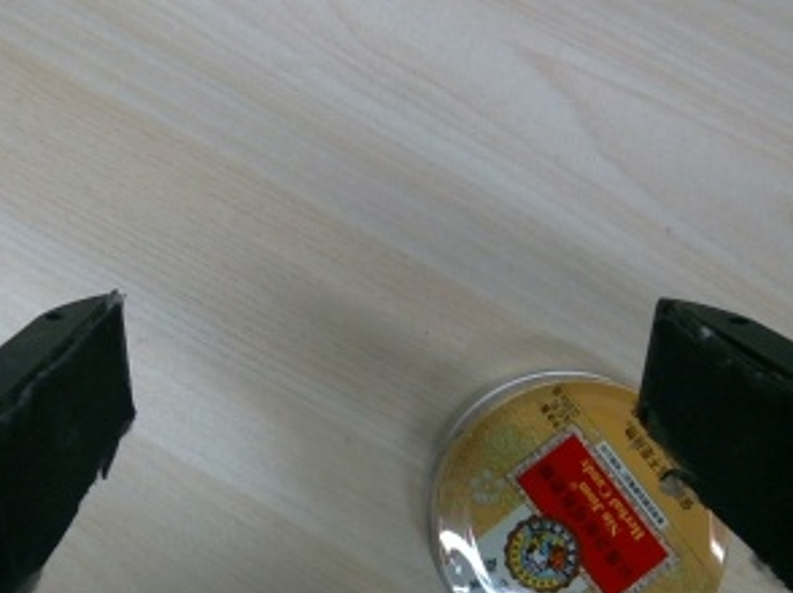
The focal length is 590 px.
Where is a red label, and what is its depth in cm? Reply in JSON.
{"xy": [567, 483], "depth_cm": 13.9}
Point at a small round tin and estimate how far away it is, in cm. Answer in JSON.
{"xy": [565, 532], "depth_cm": 13.8}
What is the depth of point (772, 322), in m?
0.16
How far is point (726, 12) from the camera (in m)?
0.17
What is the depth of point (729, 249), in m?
0.17
